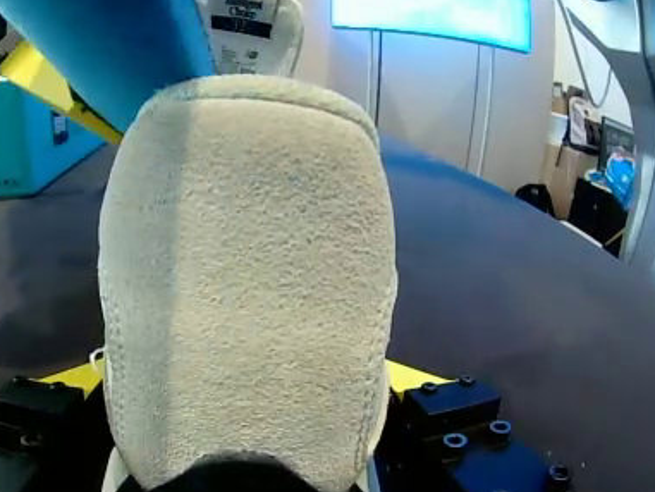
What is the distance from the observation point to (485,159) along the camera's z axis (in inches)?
98.02

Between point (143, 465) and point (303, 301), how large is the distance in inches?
1.90

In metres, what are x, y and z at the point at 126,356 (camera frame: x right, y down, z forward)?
(-0.038, 0.023, 0.061)

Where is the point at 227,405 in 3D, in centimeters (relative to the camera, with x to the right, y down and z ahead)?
(-1.7, 3.0, 6.2)

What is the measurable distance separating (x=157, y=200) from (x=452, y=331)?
18.5 cm

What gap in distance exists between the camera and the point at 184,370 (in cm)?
6.2

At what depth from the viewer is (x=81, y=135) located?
45.5 cm

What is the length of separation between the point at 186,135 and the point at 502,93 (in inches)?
108.53

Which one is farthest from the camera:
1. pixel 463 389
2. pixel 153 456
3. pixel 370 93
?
pixel 370 93

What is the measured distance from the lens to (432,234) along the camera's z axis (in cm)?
32.8

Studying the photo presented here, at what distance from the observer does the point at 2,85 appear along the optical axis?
240 millimetres

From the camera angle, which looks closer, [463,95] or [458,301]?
[458,301]

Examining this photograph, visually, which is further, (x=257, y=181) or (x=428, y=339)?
(x=428, y=339)

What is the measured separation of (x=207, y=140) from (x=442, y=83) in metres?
2.48

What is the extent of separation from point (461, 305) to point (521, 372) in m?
0.07

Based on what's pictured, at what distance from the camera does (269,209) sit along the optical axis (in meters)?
0.07

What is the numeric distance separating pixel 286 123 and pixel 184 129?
0.02 meters

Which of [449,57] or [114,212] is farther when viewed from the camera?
[449,57]

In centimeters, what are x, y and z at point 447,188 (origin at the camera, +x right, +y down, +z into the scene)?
(17.0, -7.6, 48.4)

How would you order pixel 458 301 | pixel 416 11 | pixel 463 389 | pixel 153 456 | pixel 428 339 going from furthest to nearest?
pixel 416 11 > pixel 458 301 > pixel 428 339 > pixel 463 389 > pixel 153 456

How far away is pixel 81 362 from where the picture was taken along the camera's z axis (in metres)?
0.14

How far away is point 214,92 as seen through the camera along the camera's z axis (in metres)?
0.07

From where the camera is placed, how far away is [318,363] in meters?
0.07
